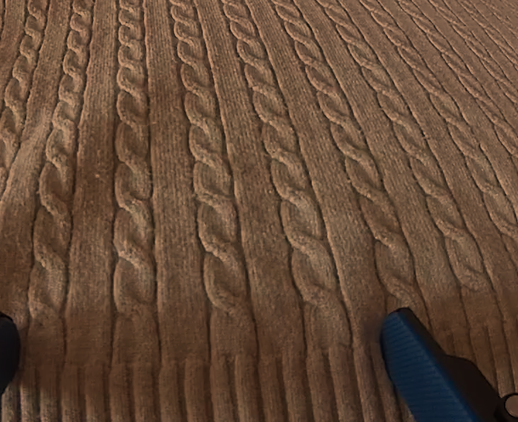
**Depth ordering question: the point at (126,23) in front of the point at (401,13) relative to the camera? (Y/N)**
Y.

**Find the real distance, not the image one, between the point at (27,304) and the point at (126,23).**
14.6 centimetres.

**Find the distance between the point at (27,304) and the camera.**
10.8 centimetres.

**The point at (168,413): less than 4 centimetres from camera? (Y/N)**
N.

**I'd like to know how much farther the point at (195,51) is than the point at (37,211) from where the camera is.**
5.7 centimetres.

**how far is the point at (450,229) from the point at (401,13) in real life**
14.9 centimetres.

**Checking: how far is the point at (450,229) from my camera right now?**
13.8 centimetres.

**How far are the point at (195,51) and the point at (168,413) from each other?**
14.7 centimetres.

